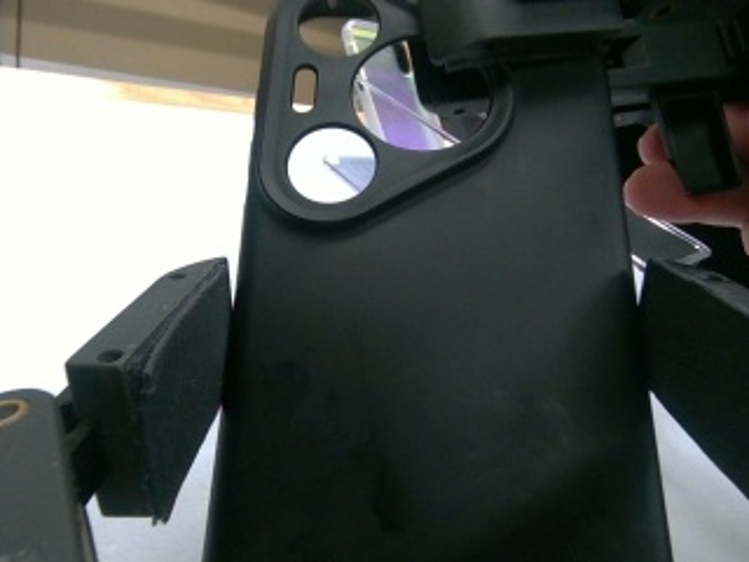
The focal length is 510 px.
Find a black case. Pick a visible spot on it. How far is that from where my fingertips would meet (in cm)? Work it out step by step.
Where the fingertips would meet: pixel (427, 290), depth ≈ 11.2 cm
Black case: pixel (438, 429), depth ≈ 8.5 cm
Forward = object depth - fingertip depth = 8.5 - 11.2 = -2.7 cm
Right of the fingertips ≈ 0.0 cm
Down from the fingertips ≈ 2.3 cm
Straight-line distance = √(forward² + right² + down²) = √((-2.7)² + 0.0² + 2.3²) = 3.5 cm
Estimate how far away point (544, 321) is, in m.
0.09
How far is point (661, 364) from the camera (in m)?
0.09
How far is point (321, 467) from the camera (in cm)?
8.3
